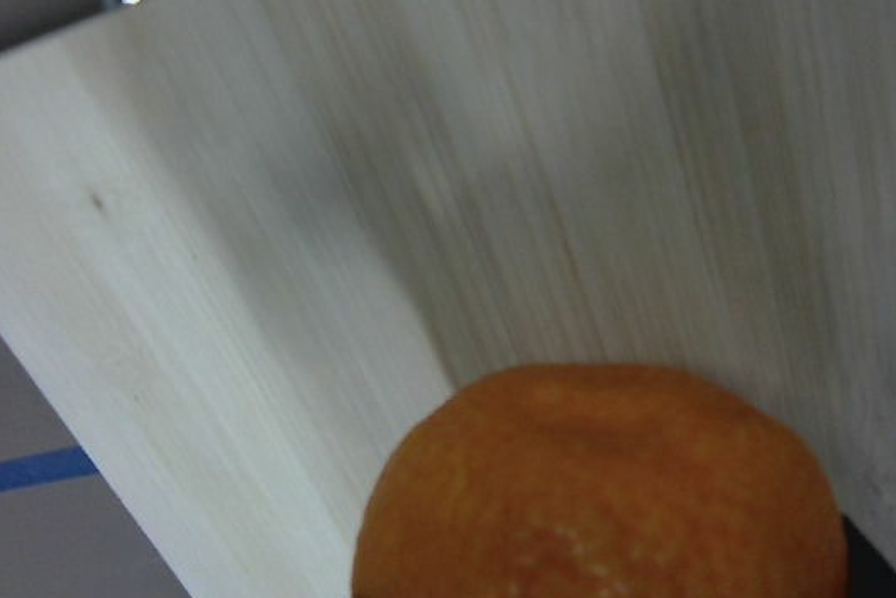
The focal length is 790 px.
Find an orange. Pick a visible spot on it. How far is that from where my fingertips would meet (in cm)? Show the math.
Where the fingertips would meet: at (565, 537), depth ≈ 16.0 cm
Orange: at (576, 510), depth ≈ 10.8 cm
Forward = object depth − fingertip depth = 10.8 − 16.0 = -5.2 cm
Right of the fingertips ≈ -0.2 cm
Down from the fingertips ≈ -2.2 cm
Distance = √(forward² + right² + down²) = √((-5.2)² + (-0.2)² + (-2.2)²) = 5.6 cm
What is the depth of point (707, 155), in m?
0.127
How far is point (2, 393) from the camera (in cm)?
19.5
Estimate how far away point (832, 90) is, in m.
0.119
